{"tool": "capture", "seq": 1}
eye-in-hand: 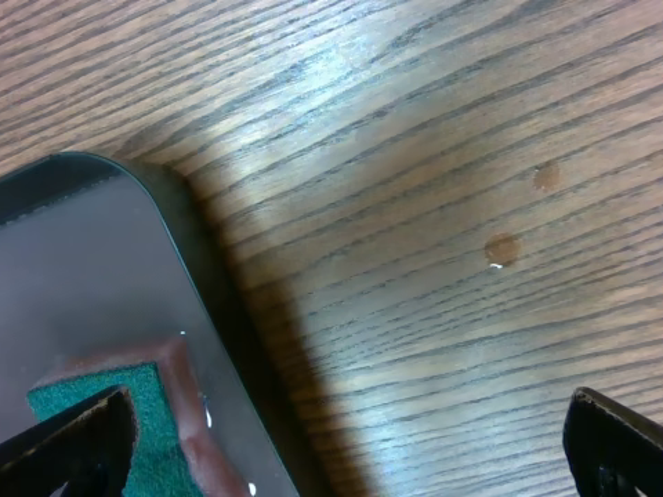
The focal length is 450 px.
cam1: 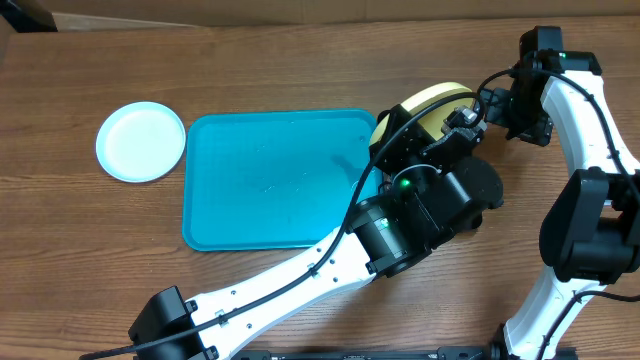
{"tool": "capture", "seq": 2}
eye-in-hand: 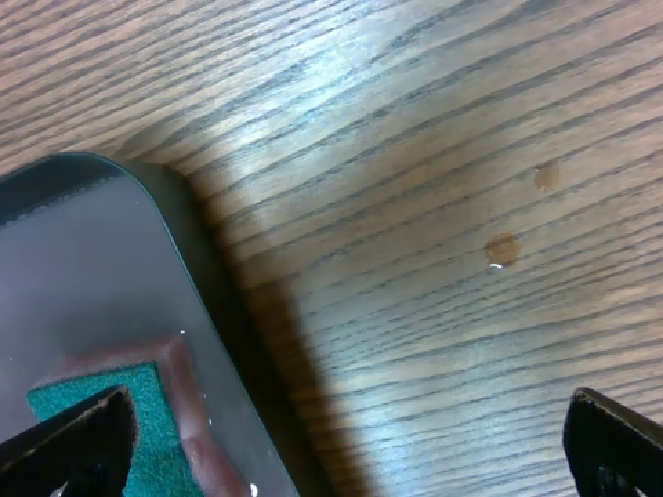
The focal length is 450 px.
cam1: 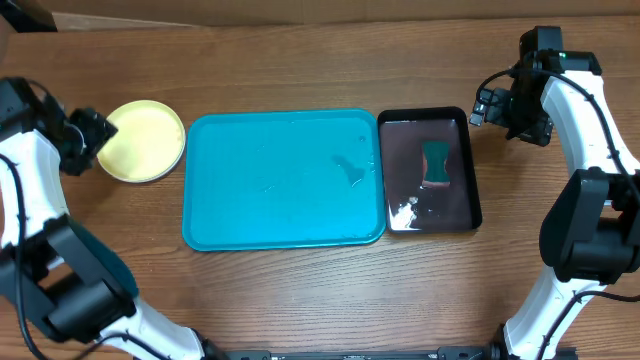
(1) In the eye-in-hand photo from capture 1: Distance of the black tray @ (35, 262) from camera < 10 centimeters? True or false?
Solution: false
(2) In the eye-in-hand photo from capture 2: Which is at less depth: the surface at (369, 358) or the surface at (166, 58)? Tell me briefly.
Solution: The surface at (166, 58) is closer to the camera.
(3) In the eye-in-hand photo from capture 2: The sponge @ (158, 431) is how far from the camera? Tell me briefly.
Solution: It's about 17.0 centimeters away.
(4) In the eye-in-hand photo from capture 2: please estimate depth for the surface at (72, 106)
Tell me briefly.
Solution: About 16.9 centimeters from the camera.
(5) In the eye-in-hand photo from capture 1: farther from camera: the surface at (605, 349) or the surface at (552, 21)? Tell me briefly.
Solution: I'd go with the surface at (605, 349).
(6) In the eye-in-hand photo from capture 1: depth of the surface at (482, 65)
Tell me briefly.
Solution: Depth: 15.0 centimeters.
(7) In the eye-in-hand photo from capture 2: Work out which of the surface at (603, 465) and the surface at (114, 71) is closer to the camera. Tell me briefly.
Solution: The surface at (603, 465) is nearer.
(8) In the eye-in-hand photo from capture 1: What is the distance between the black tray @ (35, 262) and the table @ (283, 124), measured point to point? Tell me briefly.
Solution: I get 11.7 centimeters.
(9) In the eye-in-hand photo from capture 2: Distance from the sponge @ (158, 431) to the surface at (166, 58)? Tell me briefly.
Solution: roughly 13.7 centimeters
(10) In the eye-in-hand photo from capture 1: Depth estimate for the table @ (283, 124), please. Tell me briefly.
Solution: Estimated at 16.3 centimeters.
